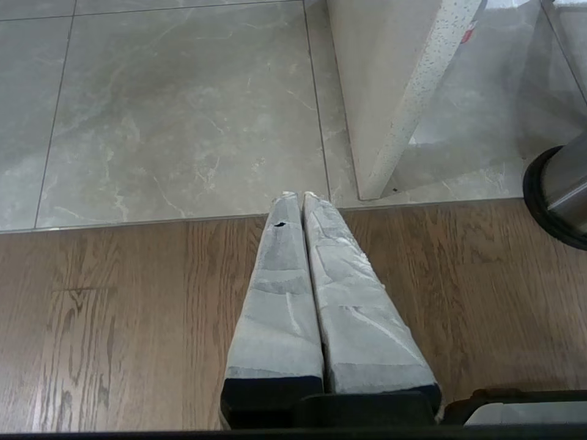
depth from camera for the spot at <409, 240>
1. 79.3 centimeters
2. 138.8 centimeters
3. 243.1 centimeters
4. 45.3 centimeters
1
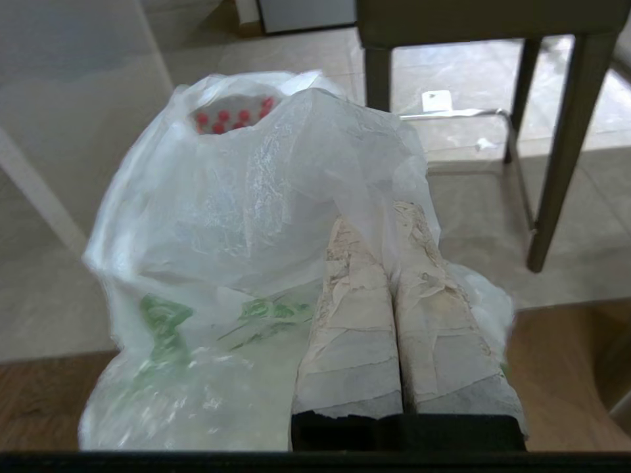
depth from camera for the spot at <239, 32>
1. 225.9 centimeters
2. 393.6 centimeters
1
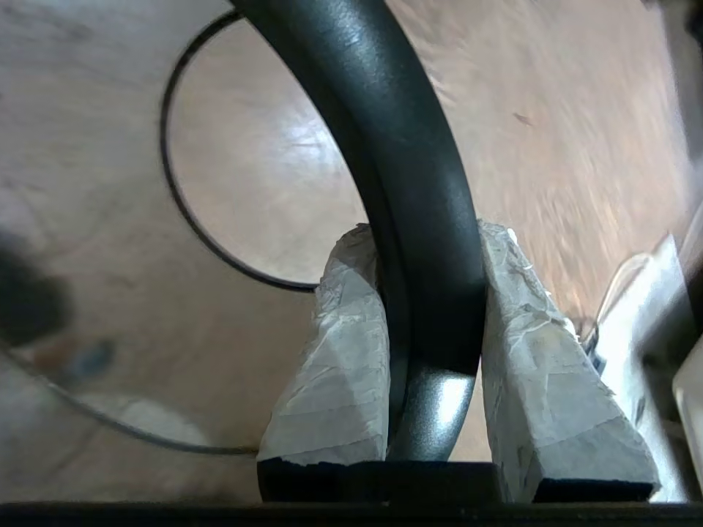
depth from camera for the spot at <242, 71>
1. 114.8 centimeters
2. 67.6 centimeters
2
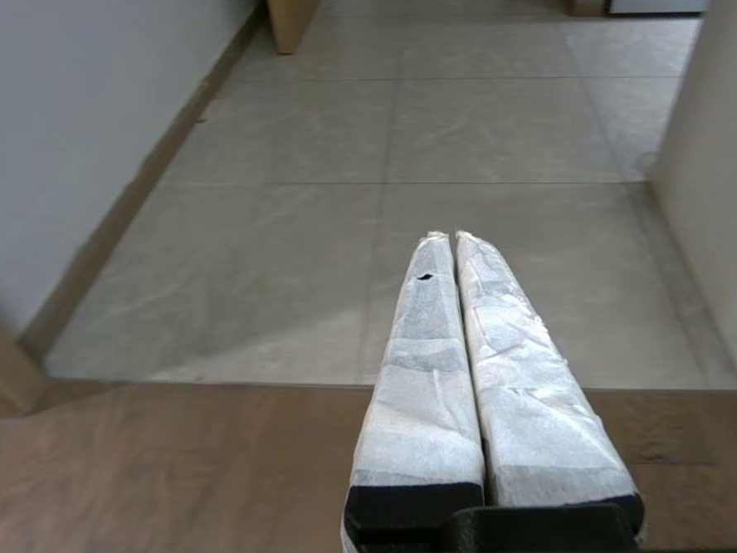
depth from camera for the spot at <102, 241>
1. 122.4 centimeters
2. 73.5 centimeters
1
